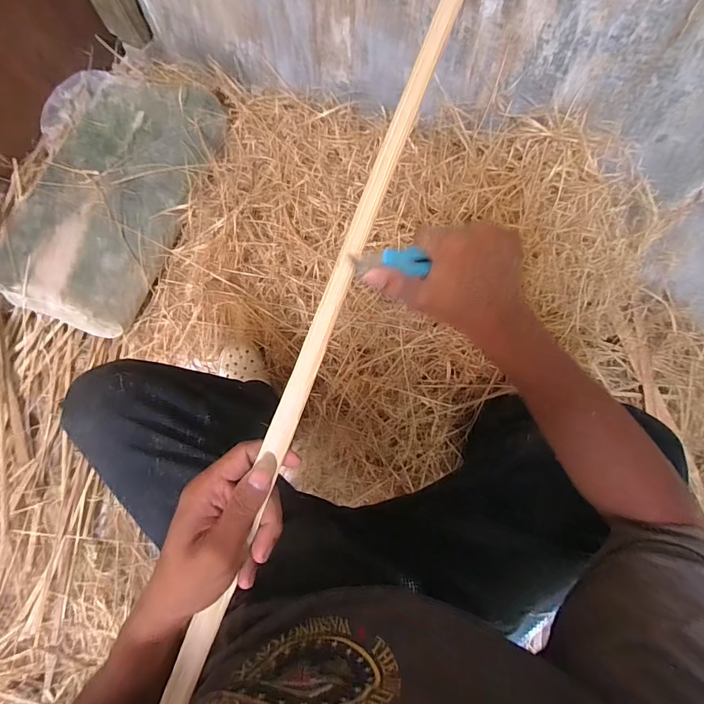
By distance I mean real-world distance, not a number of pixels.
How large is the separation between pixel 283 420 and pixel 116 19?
1.236 m

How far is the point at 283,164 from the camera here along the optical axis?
3.051ft

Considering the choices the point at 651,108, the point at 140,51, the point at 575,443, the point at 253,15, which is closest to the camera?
the point at 575,443

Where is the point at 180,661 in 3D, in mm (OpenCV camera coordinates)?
(-122, 221, 287)

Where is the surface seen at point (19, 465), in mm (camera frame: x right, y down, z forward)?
(-691, 235, 843)

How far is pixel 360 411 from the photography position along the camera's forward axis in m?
0.799

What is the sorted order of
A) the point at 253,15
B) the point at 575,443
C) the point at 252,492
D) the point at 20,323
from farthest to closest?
the point at 20,323 → the point at 253,15 → the point at 575,443 → the point at 252,492

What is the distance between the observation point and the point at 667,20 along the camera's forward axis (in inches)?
19.24

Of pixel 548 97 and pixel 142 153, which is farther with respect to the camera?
pixel 142 153

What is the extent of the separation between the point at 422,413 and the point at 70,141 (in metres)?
1.030

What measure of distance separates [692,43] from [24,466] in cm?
130.1

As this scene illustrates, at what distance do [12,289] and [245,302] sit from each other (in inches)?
19.48

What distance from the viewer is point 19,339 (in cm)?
92.2

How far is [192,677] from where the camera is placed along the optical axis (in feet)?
0.926

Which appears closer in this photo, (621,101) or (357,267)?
(357,267)

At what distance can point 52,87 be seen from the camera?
1.004m

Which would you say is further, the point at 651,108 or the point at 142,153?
the point at 142,153

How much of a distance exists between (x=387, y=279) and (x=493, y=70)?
57.7 cm

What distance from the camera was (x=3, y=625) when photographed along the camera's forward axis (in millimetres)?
800

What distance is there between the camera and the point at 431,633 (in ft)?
1.240

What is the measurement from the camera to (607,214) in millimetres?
609

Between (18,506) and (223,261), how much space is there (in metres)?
0.659

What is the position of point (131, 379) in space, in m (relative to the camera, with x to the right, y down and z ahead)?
(-0.253, 0.032, 0.466)
